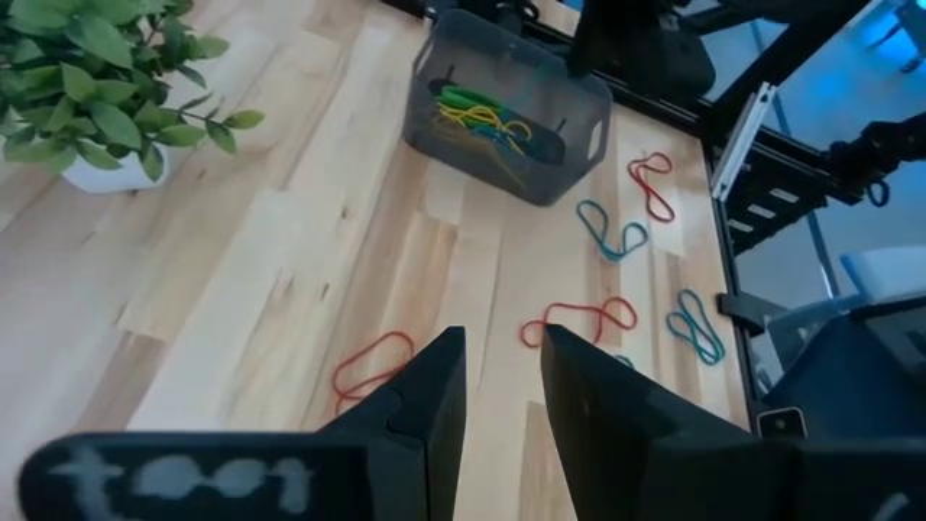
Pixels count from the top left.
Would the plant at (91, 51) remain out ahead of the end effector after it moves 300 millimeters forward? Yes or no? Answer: No.
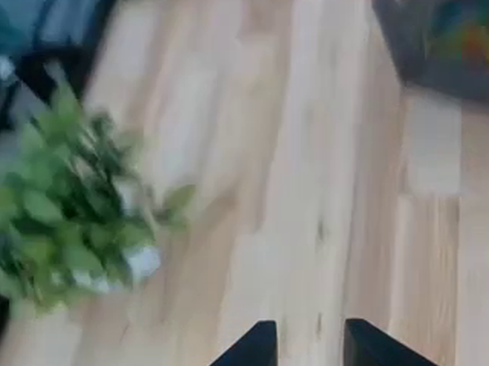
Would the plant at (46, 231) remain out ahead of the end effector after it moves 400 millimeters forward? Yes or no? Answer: No.
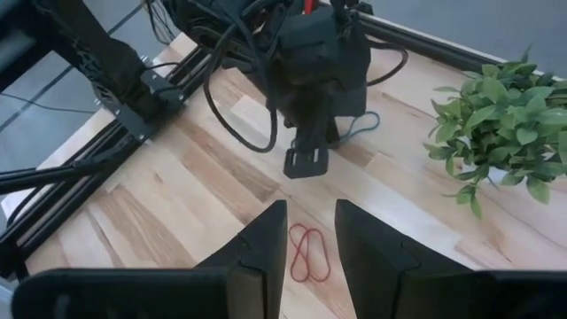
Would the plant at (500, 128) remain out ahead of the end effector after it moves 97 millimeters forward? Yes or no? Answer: Yes.
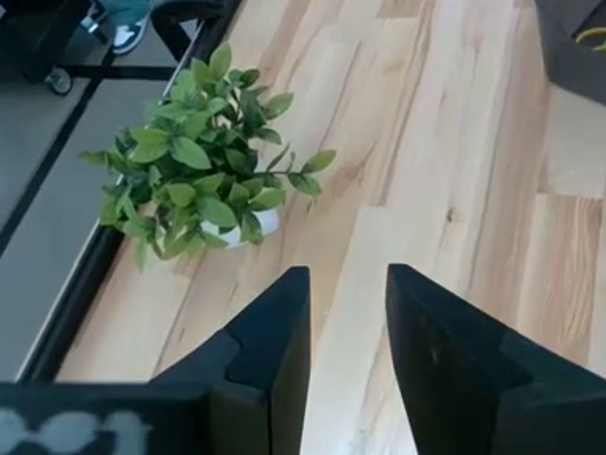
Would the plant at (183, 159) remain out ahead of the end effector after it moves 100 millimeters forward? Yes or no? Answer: Yes.
